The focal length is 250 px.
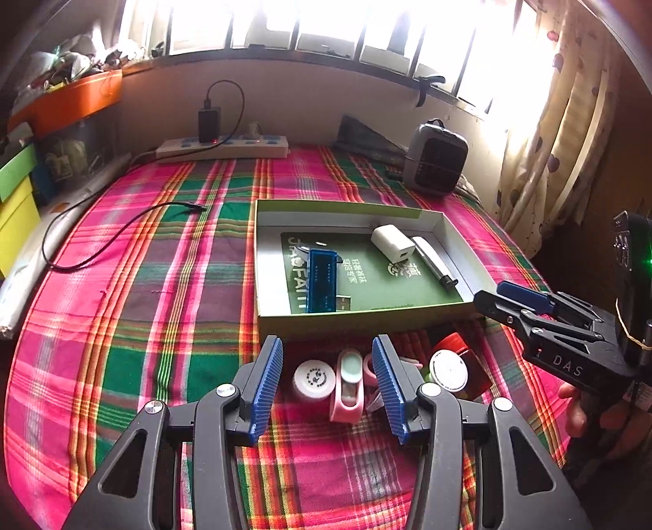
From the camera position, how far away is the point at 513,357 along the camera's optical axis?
207 millimetres

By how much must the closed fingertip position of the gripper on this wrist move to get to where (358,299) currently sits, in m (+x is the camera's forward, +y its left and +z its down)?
(0.092, -0.030, -0.015)

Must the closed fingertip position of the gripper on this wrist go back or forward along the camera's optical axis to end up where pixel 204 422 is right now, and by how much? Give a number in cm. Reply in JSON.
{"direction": "back", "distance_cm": 7.2}

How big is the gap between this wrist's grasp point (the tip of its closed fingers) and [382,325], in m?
0.073

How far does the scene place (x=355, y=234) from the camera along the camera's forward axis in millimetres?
289

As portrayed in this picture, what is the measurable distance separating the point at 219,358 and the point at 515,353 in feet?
0.956

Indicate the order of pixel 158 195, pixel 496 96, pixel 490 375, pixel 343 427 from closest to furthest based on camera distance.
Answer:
pixel 343 427 < pixel 490 375 < pixel 158 195 < pixel 496 96

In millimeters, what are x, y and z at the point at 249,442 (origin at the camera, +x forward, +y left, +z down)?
(63, 23, 51)

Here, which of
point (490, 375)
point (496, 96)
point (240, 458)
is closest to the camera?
point (240, 458)

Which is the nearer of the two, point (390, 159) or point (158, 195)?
point (158, 195)

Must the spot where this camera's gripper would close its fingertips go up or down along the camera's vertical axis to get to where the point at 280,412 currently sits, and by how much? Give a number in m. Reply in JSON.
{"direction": "down", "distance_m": 0.054}

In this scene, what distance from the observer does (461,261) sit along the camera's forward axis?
11.02 inches

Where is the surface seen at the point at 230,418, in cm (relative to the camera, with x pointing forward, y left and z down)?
(6.7, 3.0, 4.5)

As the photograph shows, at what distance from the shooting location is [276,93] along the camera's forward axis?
41.6 cm

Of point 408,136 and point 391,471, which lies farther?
point 408,136

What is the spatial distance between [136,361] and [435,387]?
7.63 inches

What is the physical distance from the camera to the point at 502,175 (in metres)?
0.498

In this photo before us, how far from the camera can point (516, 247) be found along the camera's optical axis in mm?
391

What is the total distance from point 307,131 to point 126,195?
396mm

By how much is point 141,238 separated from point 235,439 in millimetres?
259

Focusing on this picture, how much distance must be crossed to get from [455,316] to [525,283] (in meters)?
0.223

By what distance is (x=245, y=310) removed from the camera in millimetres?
194

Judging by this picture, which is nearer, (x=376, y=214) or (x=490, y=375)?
(x=490, y=375)

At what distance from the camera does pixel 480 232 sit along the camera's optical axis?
0.390 m

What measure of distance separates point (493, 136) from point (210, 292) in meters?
0.821

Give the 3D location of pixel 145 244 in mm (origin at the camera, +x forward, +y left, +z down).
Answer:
(221, 196, -36)

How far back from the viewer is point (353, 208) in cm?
27.8
